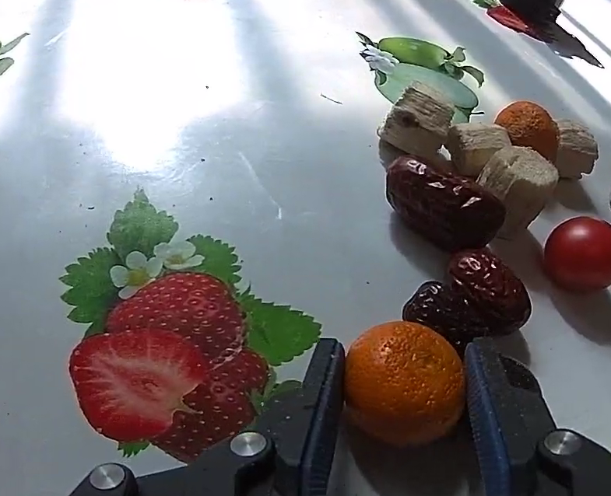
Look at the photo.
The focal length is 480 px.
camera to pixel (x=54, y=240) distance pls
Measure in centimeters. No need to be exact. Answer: approx. 15cm
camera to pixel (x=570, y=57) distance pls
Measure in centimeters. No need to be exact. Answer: approx. 32cm
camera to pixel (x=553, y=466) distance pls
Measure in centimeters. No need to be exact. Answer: approx. 7cm
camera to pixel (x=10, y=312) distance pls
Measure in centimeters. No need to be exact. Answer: approx. 13cm
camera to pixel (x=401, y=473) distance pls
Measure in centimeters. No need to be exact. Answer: approx. 12cm
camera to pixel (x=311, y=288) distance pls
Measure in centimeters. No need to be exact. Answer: approx. 15cm
